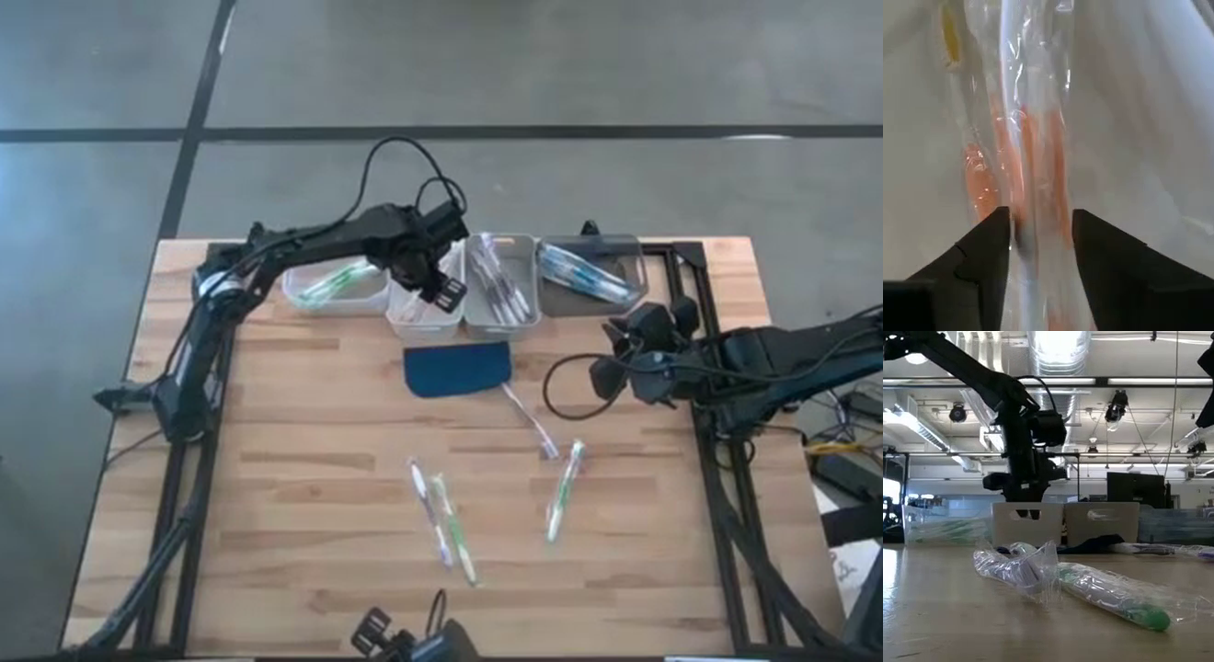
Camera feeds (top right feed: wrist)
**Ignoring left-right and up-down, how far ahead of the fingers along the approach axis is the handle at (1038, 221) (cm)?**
That'd be 0.9 centimeters.

